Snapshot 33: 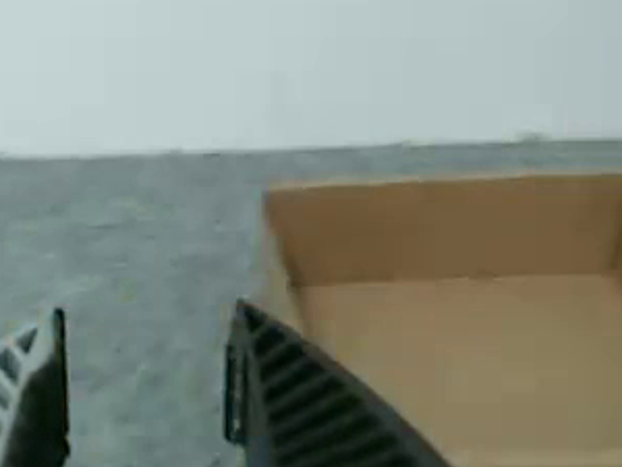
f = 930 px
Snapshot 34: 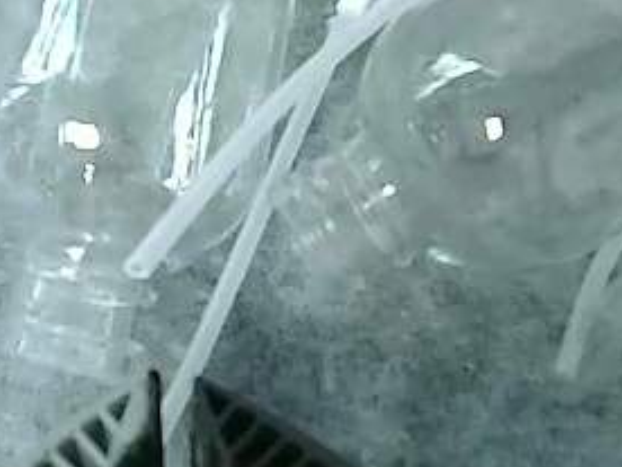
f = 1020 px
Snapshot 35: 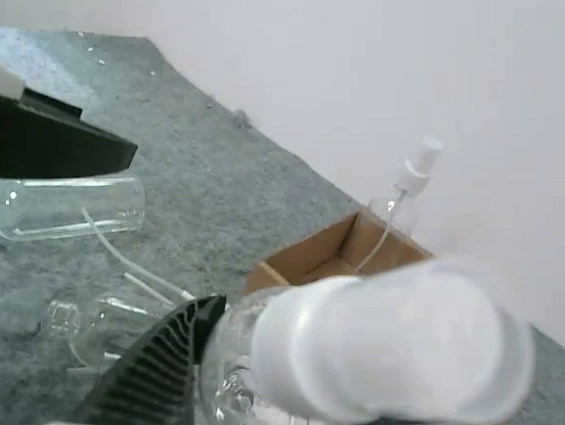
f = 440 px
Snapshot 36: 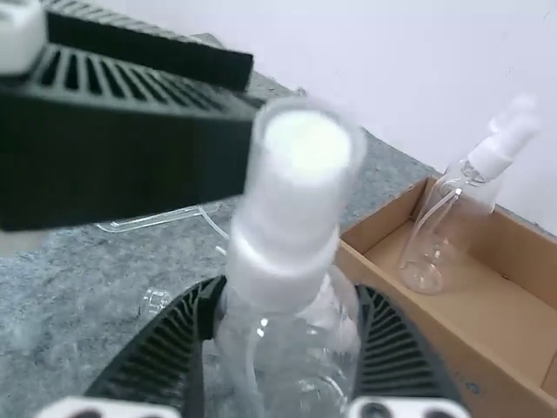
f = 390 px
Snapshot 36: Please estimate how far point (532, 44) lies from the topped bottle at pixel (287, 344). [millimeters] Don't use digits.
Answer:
Three hundred ninety-five millimetres
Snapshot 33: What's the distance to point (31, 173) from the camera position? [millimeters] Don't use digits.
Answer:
Four hundred seventy-six millimetres
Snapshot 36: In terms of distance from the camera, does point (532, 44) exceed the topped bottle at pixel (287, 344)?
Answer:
Yes
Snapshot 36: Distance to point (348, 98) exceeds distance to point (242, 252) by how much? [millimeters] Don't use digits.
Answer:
Four hundred thirty millimetres
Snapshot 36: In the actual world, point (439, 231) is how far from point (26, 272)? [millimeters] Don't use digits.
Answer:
Two hundred ninety millimetres
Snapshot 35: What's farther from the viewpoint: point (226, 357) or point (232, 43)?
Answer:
Point (232, 43)
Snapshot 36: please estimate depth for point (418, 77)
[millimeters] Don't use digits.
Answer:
Four hundred fifty-five millimetres
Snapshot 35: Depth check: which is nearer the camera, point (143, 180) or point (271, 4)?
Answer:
Point (143, 180)
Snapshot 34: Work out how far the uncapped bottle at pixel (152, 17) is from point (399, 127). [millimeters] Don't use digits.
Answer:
Forty-seven millimetres
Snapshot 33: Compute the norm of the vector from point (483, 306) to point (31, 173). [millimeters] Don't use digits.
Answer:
Two hundred thirty-five millimetres
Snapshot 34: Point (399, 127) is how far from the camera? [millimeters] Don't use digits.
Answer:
One hundred sixty-nine millimetres
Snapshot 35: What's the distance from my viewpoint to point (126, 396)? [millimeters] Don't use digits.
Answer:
Eighty-three millimetres
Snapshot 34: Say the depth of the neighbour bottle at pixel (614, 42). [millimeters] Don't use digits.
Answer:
One hundred sixty-seven millimetres
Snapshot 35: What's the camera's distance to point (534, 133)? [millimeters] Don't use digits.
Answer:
Four hundred seven millimetres
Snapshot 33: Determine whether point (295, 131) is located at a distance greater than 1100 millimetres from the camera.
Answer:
No
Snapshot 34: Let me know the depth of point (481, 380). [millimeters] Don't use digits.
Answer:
One hundred fifty-five millimetres
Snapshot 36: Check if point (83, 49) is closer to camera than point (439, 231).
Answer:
Yes
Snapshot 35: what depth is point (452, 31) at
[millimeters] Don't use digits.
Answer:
Four hundred thirty millimetres
